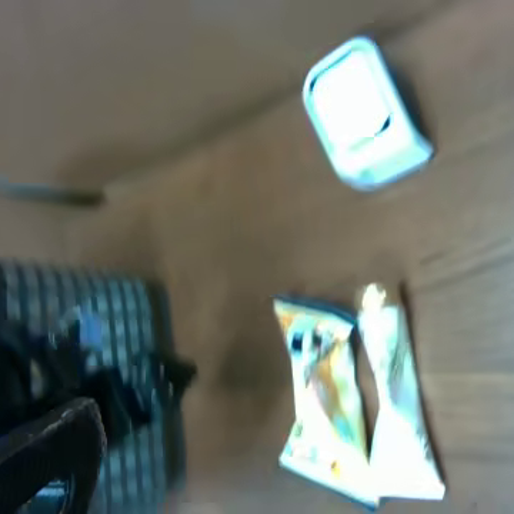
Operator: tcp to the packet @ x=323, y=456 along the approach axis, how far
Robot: 293 millimeters.
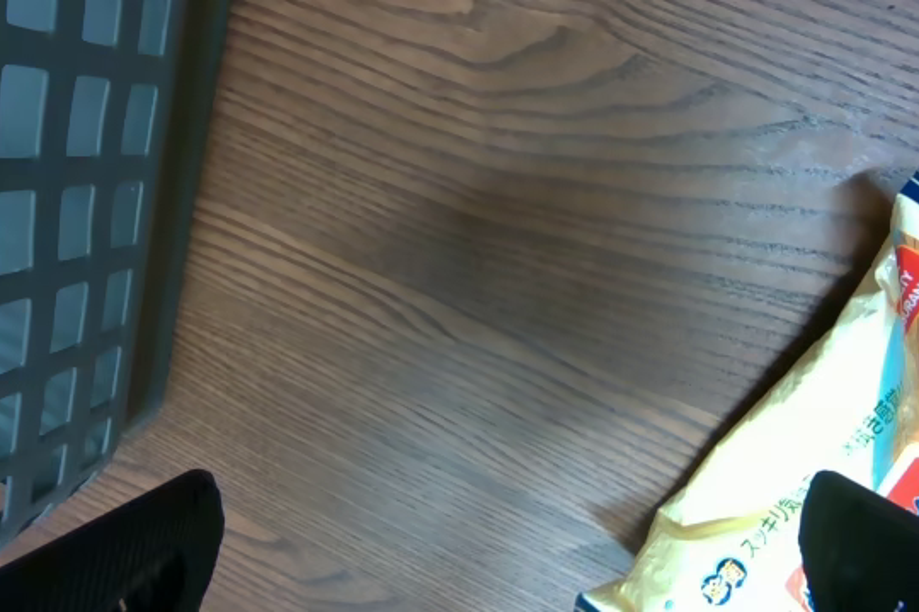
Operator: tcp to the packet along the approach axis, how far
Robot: 84 millimeters.
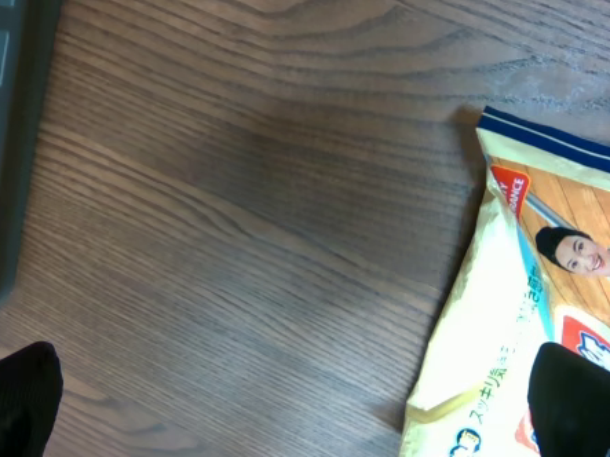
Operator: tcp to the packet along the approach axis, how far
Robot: 102 millimeters.
